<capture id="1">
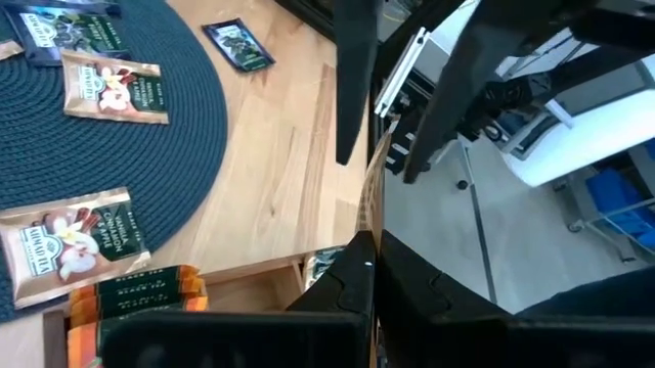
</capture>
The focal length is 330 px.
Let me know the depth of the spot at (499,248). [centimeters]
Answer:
Roughly 212 centimeters
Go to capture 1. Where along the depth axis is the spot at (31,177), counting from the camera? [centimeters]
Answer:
Roughly 23 centimeters
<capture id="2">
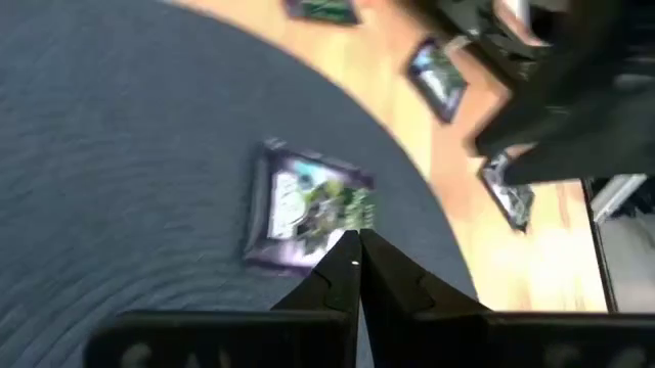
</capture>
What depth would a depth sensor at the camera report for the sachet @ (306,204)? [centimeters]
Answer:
Roughly 18 centimeters
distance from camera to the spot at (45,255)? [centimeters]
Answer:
Roughly 11 centimeters
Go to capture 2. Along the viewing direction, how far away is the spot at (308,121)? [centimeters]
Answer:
Roughly 19 centimeters
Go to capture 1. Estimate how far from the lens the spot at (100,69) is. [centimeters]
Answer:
Roughly 30 centimeters
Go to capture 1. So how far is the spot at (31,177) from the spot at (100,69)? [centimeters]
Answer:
Roughly 12 centimeters
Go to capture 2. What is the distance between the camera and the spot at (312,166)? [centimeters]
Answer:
Roughly 19 centimeters
